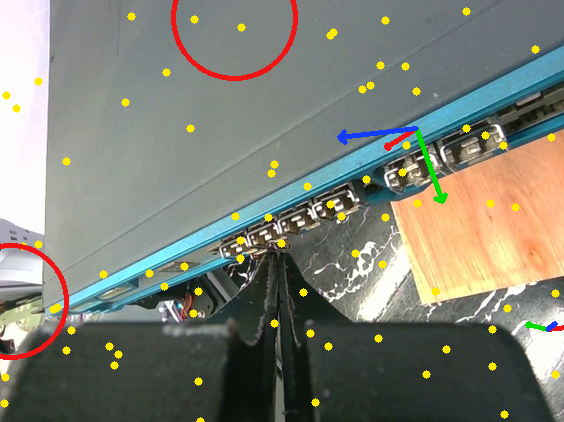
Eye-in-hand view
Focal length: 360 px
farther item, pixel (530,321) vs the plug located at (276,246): Pixel (530,321)
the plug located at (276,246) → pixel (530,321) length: 30.8 cm
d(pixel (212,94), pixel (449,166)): 8.8 cm
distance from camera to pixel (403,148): 8.6 cm
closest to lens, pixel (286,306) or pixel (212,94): Pixel (286,306)
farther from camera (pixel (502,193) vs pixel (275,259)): Pixel (502,193)
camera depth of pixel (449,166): 8.7 cm
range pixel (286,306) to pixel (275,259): 4.4 cm
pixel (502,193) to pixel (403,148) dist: 30.8 cm
